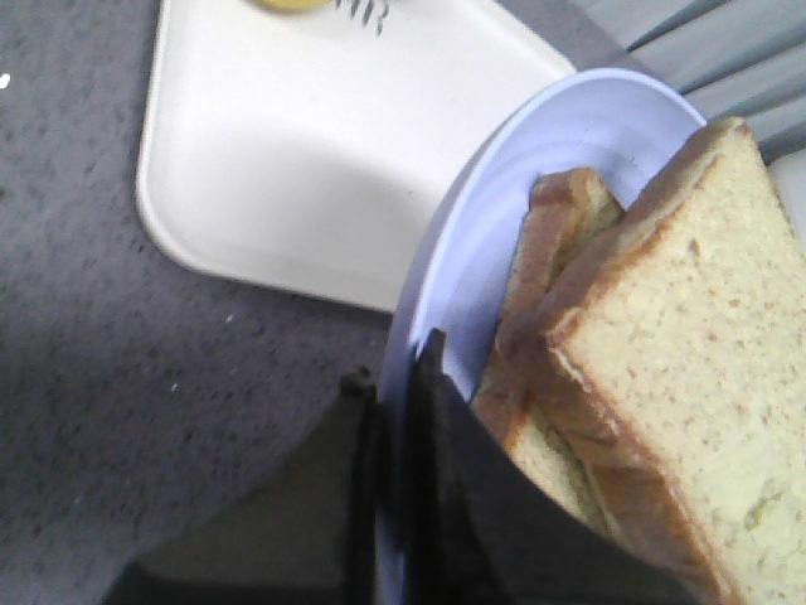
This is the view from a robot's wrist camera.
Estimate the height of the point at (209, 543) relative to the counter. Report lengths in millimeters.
182
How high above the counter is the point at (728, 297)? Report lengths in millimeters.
188
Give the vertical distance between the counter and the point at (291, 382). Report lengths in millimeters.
0
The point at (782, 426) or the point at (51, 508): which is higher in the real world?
point at (782, 426)
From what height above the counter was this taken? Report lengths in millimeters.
245
